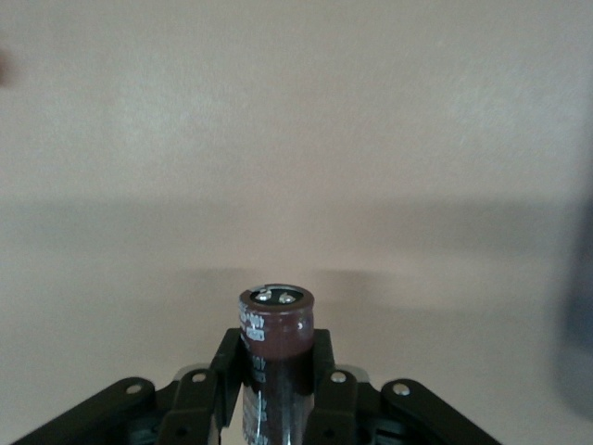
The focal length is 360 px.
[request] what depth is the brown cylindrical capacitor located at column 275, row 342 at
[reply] 133 mm
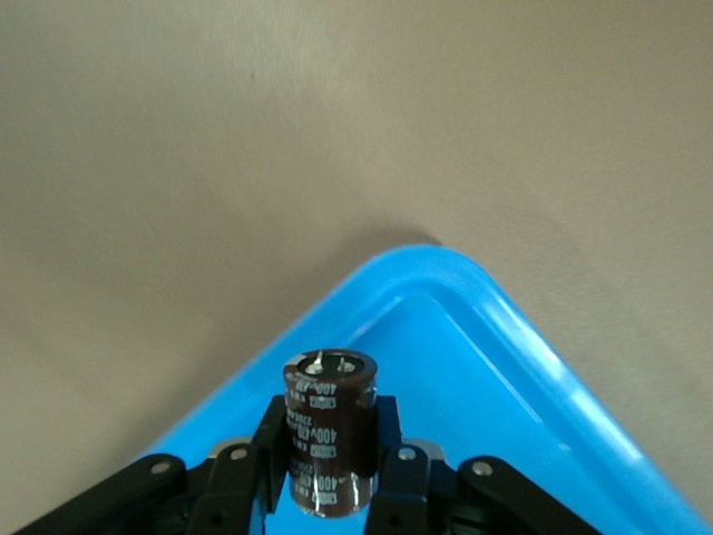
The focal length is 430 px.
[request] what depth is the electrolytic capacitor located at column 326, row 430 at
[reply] 123 mm
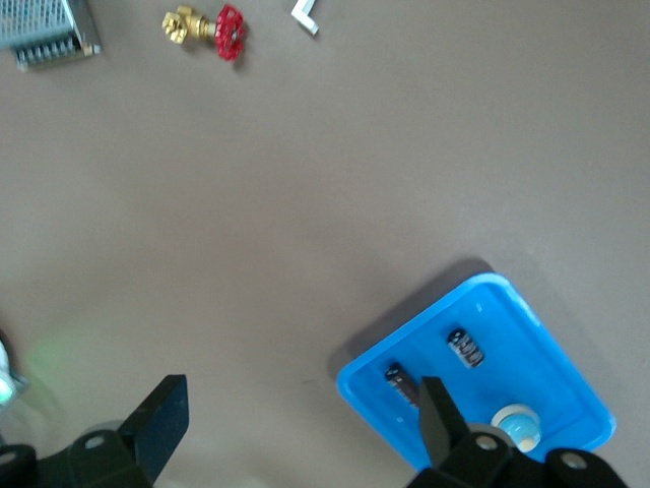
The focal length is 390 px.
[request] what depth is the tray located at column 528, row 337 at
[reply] 527 mm
